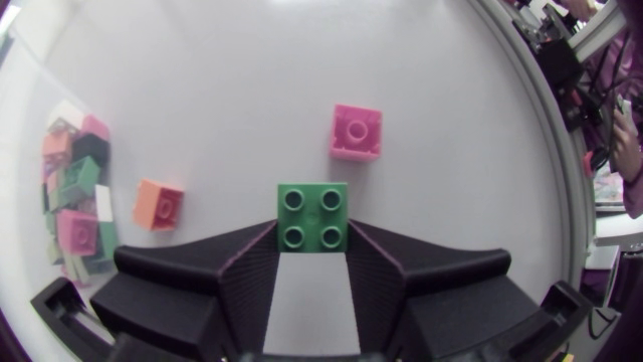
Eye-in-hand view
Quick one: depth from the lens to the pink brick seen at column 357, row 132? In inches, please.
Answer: about 5.7 in
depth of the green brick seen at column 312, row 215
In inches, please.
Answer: about 3.7 in
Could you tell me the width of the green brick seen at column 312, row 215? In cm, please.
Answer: about 2.9 cm
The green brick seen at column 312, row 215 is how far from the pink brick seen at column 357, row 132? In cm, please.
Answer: about 7.1 cm
